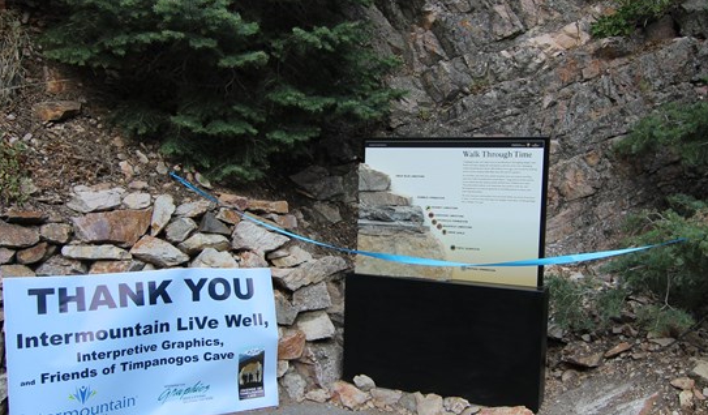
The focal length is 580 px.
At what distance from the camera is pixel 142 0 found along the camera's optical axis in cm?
439

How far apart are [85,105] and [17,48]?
664 millimetres

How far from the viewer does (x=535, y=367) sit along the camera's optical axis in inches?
146

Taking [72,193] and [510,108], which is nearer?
[72,193]

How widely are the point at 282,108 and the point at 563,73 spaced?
3.09 meters

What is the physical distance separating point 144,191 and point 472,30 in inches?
161

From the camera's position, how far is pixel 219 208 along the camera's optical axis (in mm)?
4521

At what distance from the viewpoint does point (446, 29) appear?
21.6 feet

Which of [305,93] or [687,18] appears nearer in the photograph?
[305,93]

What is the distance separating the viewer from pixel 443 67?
6480 millimetres

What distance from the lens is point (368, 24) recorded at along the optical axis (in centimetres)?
585

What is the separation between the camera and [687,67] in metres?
5.74

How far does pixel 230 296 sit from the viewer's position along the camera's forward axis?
12.8 ft

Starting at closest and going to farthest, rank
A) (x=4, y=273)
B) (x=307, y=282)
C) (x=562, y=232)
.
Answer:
(x=4, y=273) < (x=307, y=282) < (x=562, y=232)

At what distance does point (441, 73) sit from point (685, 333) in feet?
12.1

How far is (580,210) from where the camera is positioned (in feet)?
18.0

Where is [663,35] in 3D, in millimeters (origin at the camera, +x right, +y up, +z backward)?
(3273, 1815, -6011)

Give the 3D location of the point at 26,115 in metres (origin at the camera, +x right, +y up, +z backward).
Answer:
(-2.52, 0.71, -4.51)

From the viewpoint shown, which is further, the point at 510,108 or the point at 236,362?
the point at 510,108

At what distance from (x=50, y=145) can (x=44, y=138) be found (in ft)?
0.27

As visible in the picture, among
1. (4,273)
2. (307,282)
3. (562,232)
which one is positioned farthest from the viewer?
(562,232)

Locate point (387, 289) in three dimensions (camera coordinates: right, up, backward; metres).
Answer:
(0.24, -0.58, -4.11)

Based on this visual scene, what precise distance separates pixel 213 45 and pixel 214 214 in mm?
1294
